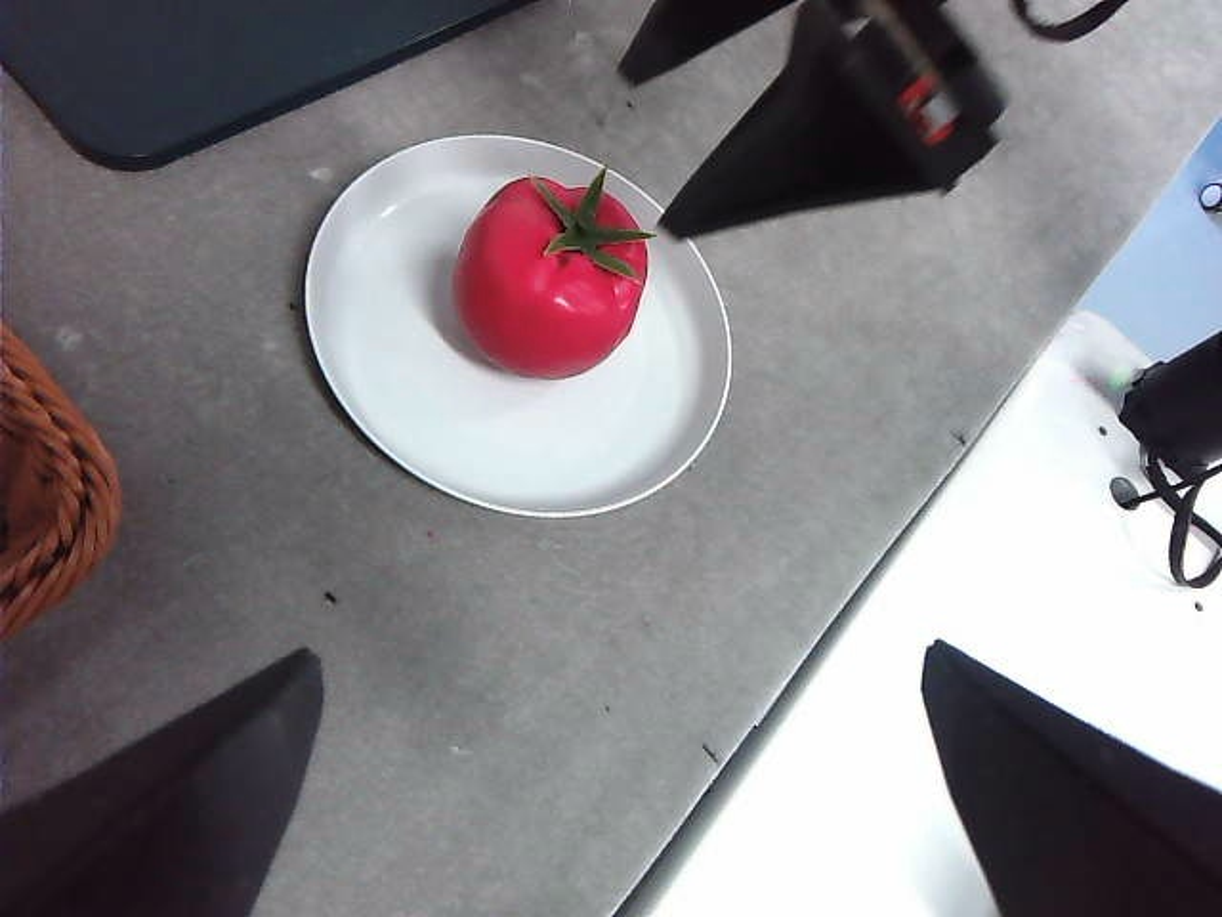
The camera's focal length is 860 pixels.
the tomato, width ~7.6 cm
